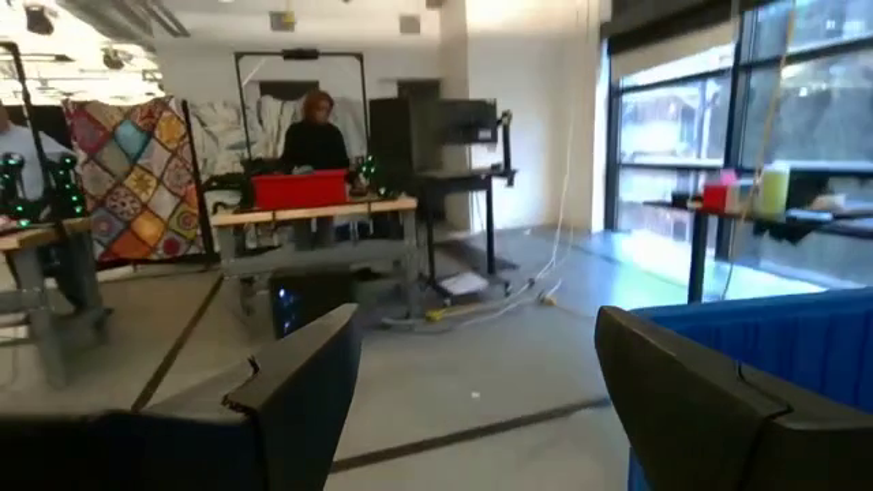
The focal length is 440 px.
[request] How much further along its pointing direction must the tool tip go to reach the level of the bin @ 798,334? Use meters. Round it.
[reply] 0.20 meters
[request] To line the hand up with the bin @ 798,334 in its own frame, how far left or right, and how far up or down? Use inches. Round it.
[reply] 10 inches to the right / 5 inches down
